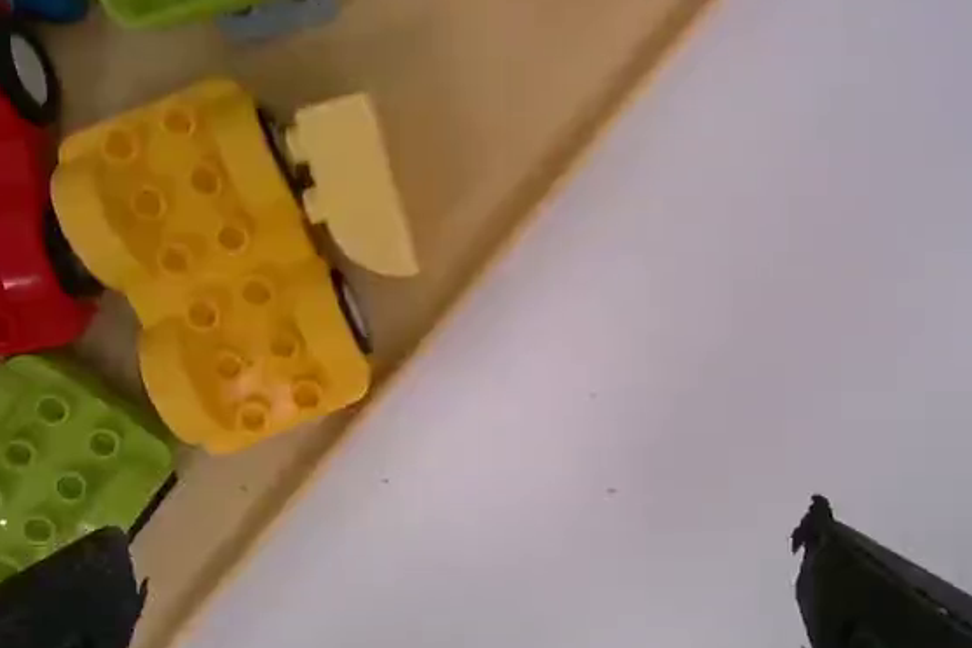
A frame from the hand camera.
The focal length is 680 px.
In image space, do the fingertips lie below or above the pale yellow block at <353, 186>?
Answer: The fingertips appear below the pale yellow block at <353, 186> in the picture.
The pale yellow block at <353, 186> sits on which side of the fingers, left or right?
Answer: Looks like left.
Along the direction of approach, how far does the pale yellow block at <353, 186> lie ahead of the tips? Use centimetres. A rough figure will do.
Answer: I'd say 10 cm.
